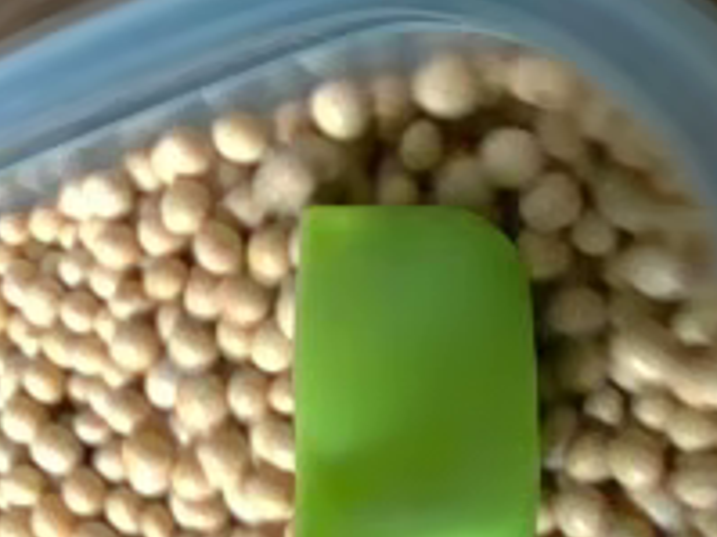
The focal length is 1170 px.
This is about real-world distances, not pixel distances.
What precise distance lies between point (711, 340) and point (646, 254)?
0.037ft

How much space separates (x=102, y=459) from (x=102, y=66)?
0.06m

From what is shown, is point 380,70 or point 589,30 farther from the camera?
point 380,70

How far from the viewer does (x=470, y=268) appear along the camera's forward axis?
0.394 feet

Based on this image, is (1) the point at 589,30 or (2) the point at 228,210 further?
(2) the point at 228,210

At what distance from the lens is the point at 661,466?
0.13 m

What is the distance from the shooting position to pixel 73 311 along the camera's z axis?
0.15 m

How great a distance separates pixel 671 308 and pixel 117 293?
0.225ft

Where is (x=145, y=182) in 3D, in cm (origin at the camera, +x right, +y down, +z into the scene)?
(-2.7, -1.1, 14.7)

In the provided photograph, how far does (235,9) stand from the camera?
0.381 feet

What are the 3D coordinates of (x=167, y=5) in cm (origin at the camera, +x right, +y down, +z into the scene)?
(-2.0, -2.7, 12.0)

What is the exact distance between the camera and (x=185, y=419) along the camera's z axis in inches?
5.85

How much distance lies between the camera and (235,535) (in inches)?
5.87

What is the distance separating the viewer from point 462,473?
4.51 inches

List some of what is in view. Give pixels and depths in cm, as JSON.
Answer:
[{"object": "green scoop", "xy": [412, 409], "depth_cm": 11.4}, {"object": "beans", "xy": [70, 481], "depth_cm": 15.5}]

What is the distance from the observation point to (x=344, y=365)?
114mm

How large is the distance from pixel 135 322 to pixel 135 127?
0.03 metres

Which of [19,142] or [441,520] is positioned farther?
[19,142]
